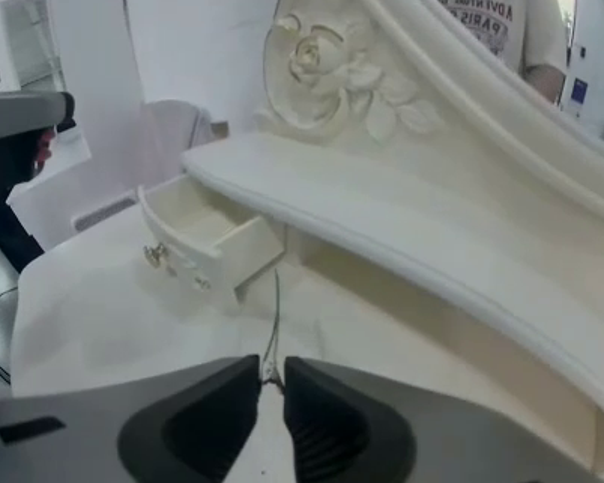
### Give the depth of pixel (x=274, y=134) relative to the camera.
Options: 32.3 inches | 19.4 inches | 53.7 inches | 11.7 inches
11.7 inches

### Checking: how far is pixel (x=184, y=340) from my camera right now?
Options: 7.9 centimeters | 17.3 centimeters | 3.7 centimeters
17.3 centimeters

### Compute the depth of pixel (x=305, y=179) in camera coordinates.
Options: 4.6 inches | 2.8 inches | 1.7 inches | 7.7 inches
7.7 inches

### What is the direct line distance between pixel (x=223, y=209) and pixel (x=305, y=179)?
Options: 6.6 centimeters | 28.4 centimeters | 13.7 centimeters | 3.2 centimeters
13.7 centimeters

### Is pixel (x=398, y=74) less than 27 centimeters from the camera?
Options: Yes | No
Yes

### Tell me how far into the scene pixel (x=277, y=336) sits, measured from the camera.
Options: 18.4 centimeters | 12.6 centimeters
18.4 centimeters

